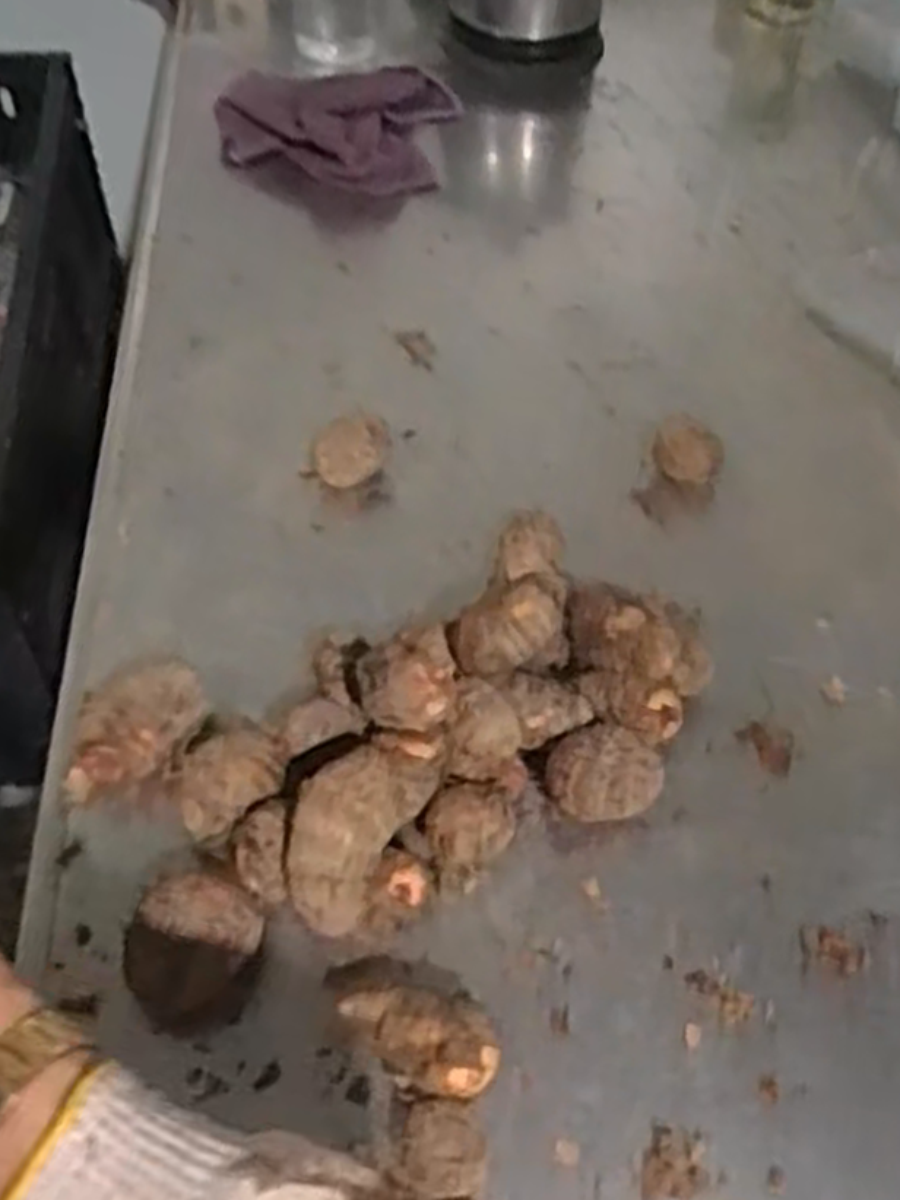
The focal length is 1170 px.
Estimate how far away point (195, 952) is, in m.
0.51
